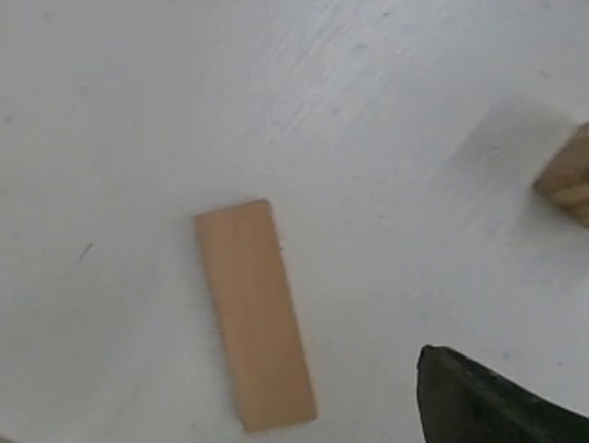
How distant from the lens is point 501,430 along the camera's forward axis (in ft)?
0.349

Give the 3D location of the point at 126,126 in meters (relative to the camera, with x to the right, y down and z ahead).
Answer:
(-0.070, -0.039, 0.299)

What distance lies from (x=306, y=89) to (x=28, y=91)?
0.116 m

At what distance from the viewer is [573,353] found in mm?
294

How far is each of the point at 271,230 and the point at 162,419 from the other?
9.4 cm

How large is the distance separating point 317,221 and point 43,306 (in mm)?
122

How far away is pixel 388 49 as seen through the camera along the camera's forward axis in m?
0.295

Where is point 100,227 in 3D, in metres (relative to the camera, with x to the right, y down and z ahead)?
(-0.081, 0.002, 0.300)

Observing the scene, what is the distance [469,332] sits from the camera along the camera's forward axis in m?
0.296

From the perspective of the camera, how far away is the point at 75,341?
30.1 cm

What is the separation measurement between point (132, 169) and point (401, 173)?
109 mm

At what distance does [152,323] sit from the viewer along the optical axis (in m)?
0.300

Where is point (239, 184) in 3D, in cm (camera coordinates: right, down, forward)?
(-2.3, -1.5, 29.8)

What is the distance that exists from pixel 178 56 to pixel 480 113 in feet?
0.400

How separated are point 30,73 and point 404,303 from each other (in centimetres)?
18.1

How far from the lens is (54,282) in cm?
30.1

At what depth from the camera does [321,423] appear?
0.978 ft

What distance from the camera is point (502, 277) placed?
29.5cm
